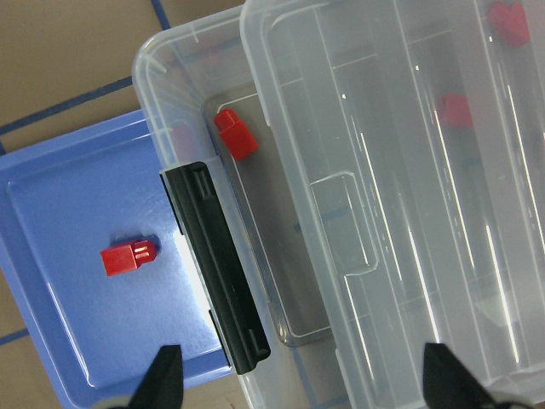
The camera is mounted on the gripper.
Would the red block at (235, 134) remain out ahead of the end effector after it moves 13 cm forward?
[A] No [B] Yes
[B] Yes
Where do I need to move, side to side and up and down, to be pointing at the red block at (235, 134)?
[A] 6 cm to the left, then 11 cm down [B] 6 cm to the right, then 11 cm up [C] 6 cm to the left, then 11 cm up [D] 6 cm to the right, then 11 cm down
[C] 6 cm to the left, then 11 cm up
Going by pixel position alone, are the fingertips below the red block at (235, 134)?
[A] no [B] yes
[B] yes
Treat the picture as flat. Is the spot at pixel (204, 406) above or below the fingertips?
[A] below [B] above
[A] below
